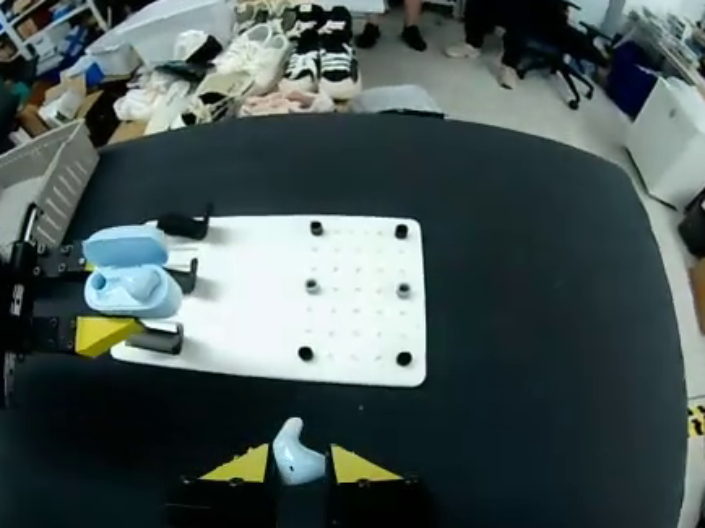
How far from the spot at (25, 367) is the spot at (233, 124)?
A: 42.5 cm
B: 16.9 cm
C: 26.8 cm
A
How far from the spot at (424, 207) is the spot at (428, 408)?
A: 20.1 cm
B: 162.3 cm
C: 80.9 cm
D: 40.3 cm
A
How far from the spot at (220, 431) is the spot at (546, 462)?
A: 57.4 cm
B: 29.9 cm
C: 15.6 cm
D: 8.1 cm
B
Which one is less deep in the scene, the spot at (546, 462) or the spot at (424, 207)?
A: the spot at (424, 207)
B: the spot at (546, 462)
B
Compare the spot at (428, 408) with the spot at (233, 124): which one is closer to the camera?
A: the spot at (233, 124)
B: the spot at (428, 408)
B
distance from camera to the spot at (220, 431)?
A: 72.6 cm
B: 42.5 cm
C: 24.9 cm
C
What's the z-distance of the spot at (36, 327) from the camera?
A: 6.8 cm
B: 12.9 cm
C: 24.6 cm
B
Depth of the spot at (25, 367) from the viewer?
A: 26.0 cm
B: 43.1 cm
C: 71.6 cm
A
